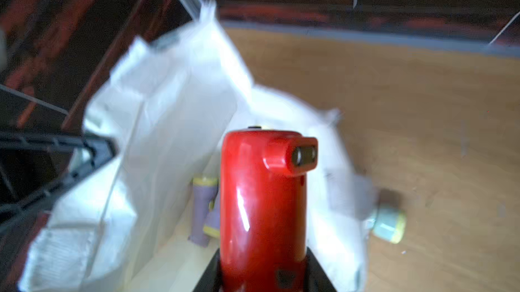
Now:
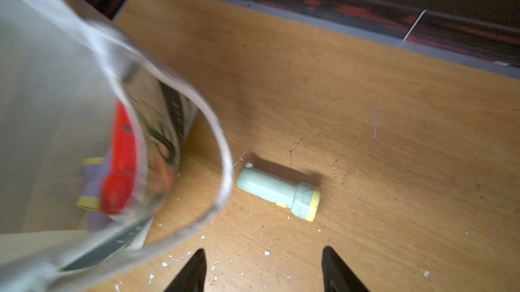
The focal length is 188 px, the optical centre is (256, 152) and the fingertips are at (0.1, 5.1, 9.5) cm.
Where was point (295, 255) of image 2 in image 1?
[377, 275]
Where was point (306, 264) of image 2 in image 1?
[390, 285]
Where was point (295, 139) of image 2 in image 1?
[369, 158]
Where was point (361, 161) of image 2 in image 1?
[448, 181]
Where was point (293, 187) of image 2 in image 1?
[375, 209]
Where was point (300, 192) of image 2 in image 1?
[383, 214]
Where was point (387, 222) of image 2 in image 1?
[487, 248]
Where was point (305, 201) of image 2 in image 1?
[390, 224]
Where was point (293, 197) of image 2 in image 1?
[376, 218]
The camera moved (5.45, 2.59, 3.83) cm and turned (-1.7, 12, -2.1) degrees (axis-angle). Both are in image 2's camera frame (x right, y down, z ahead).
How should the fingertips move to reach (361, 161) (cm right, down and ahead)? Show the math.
Same point in image 1: (448, 181)
Lens distortion: small
Corrected for the turn = (448, 181) rotated by (1.7, -12, 2.1) degrees = (380, 176)
Disparity in x = 380 - 361 = 19 px
Pixels from centre = 380 - 256 = 124 px
Depth = (focal length * move right - pixels from centre * move ahead) / disparity = (188 * 5.45 - 124 * 3.83) / 19 = (1024.6 - 474.92) / 19 = 549.68 / 19 = 28.9 cm
Right of the camera ≈ 16.3 cm
Down from the camera ≈ 1.3 cm
From the fingertips = (right, down, depth) - fingertips = (16.3, 1.3, 28.9) - (0.1, 5.1, 9.5) = (16.2, -3.8, 19.4) cm
Would closing now pinch that exact spot? no
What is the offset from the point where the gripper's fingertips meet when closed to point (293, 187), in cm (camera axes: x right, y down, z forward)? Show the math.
Same point in image 1: (375, 209)
Lens distortion: small
Corrected for the turn = (375, 209) rotated by (1.7, -12, 2.1) degrees = (323, 201)
Disparity in x = 323 - 293 = 30 px
Pixels from centre = 323 - 256 = 67 px
Depth = (focal length * move right - pixels from centre * move ahead) / disparity = (188 * 5.45 - 67 * 3.83) / 30 = (1024.6 - 256.61) / 30 = 767.99 / 30 = 25.6 cm
Right of the camera ≈ 5.1 cm
Down from the camera ≈ 4.4 cm
From the fingertips = (right, down, depth) - fingertips = (5.1, 4.4, 25.6) - (0.1, 5.1, 9.5) = (5.0, -0.7, 16.1) cm
Would closing now pinch that exact spot? no
